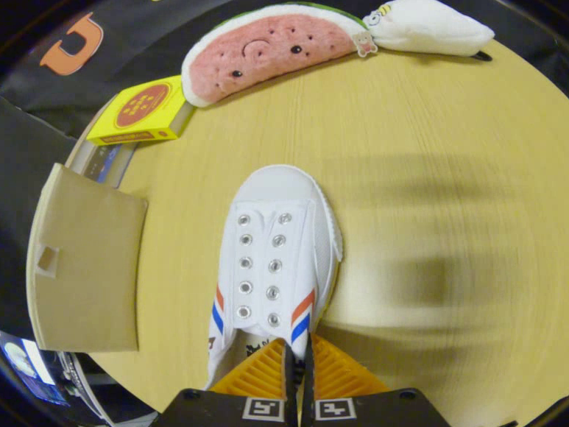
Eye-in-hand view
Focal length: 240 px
how much farther the yellow carton at (141, 113) is than the pale wooden round table at (454, 185): 207 millimeters
how much farther the spot at pixel (453, 140) is than the spot at pixel (456, 248): 31 millimeters
how much farther the spot at pixel (250, 89) is than the spot at pixel (112, 260): 78 millimeters
how much farther the spot at pixel (122, 294) is than the spot at pixel (458, 135): 93 millimeters
Euclidean the yellow carton at (141, 113)–the pale wooden round table at (454, 185): 497 millimeters
the spot at pixel (478, 251) distance to camera: 119 millimeters
direct distance the spot at pixel (453, 140)–the spot at pixel (112, 260): 419 millimeters
3D dist the spot at pixel (478, 251) to the spot at pixel (250, 89): 384 millimeters
